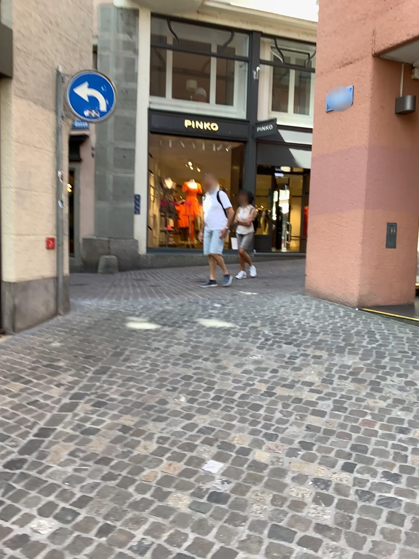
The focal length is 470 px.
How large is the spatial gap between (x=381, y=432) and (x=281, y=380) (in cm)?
91

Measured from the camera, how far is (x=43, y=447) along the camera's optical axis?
259 centimetres

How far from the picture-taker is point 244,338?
439 cm

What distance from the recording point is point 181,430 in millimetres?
2746

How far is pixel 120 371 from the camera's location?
3658 mm

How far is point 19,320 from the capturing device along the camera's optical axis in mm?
4719

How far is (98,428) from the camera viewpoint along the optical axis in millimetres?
2787

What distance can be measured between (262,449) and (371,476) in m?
0.56

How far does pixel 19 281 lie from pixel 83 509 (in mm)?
3091

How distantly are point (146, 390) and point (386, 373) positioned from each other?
177 cm

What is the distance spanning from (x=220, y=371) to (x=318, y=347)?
39.3 inches

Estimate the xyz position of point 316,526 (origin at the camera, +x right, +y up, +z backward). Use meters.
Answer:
(0.44, -1.03, -1.94)

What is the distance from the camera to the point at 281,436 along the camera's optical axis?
8.67ft

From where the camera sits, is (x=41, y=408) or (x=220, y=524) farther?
(x=41, y=408)

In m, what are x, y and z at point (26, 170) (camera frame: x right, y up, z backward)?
(-1.88, 1.10, -4.79)

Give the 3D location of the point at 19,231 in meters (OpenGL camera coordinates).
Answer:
(-1.90, 0.46, -4.67)

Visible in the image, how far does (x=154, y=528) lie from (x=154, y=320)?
3080mm

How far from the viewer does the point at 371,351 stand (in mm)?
3955

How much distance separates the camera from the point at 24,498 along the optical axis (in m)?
2.19
